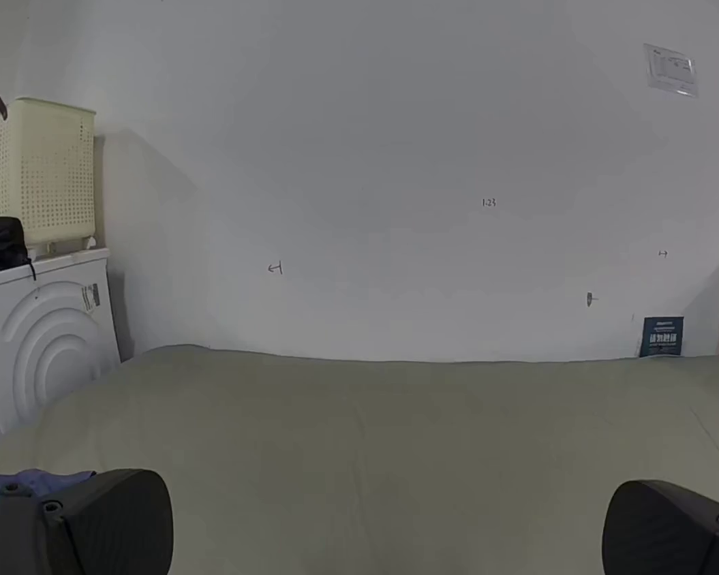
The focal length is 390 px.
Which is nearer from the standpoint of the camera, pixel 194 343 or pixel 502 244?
pixel 502 244

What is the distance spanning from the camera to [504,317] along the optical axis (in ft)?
3.59

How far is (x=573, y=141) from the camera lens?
977mm

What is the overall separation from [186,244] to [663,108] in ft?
5.35

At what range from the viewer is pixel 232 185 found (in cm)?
114.7

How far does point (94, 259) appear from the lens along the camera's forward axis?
107.3 cm

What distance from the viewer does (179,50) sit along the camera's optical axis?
1088 millimetres

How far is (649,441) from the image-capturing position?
0.56 m

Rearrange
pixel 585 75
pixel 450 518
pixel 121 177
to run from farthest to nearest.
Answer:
pixel 121 177
pixel 585 75
pixel 450 518

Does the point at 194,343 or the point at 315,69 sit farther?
the point at 194,343

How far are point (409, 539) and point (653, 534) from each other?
0.46 metres

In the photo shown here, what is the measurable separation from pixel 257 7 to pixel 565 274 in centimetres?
129.2

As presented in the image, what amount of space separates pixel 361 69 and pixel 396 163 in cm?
30.9

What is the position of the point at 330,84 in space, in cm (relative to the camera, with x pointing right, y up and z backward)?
(-9.5, 60.0, -104.9)

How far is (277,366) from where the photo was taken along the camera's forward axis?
42.02 inches

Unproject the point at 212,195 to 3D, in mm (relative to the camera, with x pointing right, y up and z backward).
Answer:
(-471, 294, -1163)

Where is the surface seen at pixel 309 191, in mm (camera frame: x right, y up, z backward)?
(-148, 282, -1115)

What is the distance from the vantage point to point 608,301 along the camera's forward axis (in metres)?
1.04

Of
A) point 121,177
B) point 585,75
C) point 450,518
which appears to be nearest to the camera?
point 450,518

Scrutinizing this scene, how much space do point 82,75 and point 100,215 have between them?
23.82 inches

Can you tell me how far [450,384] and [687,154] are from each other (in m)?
1.09

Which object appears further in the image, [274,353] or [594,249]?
[274,353]

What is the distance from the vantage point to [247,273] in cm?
118.8
